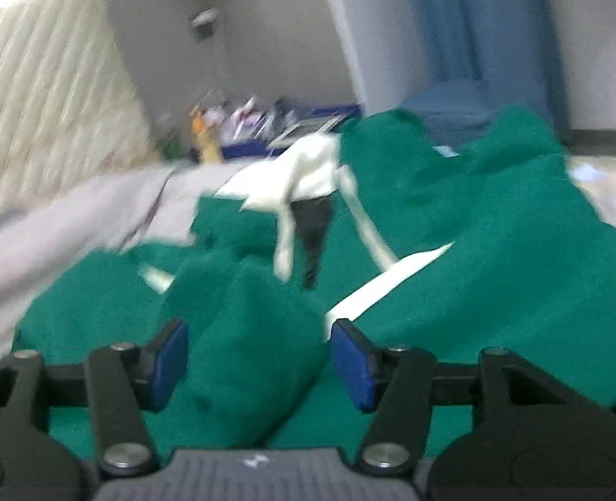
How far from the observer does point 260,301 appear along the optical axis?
0.26 metres

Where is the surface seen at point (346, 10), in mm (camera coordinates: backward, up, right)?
(-1232, 735, 137)

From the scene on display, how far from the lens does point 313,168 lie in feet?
1.71

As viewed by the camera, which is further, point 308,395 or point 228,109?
point 228,109

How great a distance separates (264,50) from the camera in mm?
1386

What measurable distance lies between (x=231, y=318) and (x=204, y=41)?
1417mm

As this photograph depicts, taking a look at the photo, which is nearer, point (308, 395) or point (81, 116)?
point (308, 395)

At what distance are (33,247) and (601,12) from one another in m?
2.23

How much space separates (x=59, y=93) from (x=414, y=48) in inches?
59.47

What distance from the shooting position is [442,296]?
0.908ft

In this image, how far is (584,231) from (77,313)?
15.88 inches

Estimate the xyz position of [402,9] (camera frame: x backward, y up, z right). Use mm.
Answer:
(-1702, 1028, 436)

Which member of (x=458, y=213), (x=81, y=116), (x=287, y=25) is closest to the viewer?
(x=458, y=213)

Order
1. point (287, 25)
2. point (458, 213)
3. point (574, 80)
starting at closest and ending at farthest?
point (458, 213), point (287, 25), point (574, 80)

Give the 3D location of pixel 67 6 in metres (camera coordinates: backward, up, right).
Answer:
(-0.922, 0.645, -0.621)

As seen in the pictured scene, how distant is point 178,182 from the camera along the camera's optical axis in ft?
2.29

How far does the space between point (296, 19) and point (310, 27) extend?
2.15 inches

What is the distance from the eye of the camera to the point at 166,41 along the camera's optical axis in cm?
126.5

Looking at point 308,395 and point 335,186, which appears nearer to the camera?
point 308,395

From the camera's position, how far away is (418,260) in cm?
33.4

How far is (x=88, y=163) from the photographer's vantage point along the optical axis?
102.5cm

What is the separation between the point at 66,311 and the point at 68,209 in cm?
32.7

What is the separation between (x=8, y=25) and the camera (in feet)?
2.62
